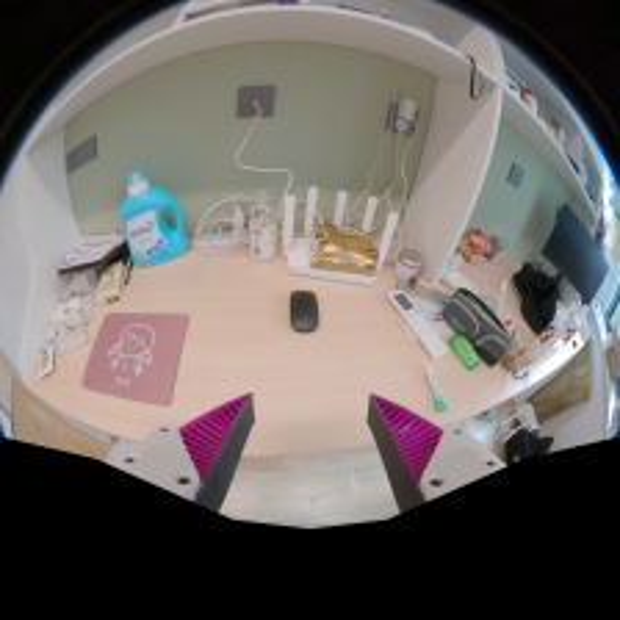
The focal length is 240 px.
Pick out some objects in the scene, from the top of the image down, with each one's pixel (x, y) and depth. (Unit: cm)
clear plastic bottle: [264, 220], 53.2 cm
blue detergent bottle: [150, 242], 52.2 cm
gold foil package: [355, 253], 54.4 cm
clear plastic bottle: [408, 264], 57.9 cm
white remote control: [452, 278], 62.6 cm
white remote control: [405, 303], 54.3 cm
black computer mouse: [303, 303], 50.5 cm
green packet: [460, 347], 46.9 cm
pink mouse pad: [134, 355], 39.2 cm
white and green tube: [438, 394], 39.5 cm

